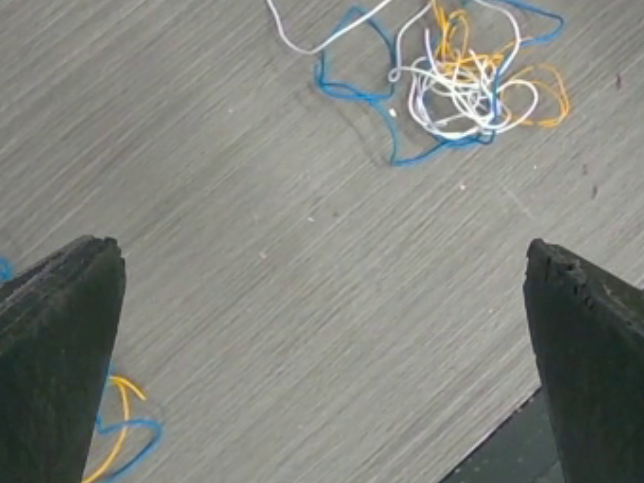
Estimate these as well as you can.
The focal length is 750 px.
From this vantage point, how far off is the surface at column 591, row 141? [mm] Looks like 463 mm.
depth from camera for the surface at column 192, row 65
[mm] Close to 421 mm.
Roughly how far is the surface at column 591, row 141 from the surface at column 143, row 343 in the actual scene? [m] Estimated: 0.299 m.
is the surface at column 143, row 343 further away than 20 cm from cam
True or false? True
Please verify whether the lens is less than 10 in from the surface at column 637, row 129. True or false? False
